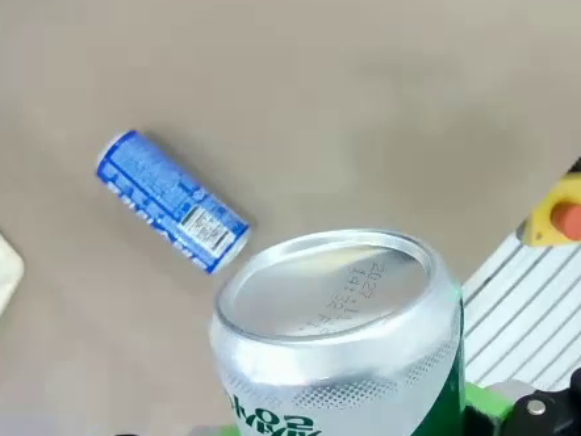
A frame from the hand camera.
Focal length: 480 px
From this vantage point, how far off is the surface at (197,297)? 431 mm
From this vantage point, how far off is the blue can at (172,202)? 365 mm
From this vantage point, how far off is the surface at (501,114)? 365 mm
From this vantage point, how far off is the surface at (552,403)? 90 mm
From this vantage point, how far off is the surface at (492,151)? 371 mm
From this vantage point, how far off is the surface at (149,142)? 380 mm
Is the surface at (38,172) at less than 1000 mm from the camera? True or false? True
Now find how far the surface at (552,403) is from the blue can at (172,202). 318 mm
